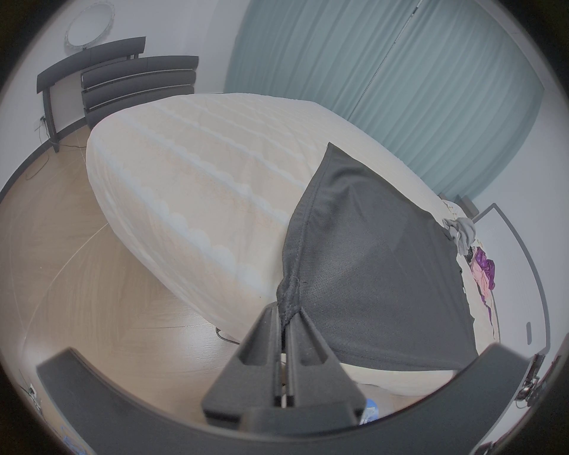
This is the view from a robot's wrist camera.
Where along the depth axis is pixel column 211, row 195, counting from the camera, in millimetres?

156 mm

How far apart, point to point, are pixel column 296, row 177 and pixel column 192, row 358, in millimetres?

562 mm

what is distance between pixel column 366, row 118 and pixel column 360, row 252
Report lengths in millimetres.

1660 mm

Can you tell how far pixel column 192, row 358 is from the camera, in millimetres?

330 mm

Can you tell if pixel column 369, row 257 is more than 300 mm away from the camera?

no

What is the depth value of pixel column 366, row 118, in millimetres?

1199 mm

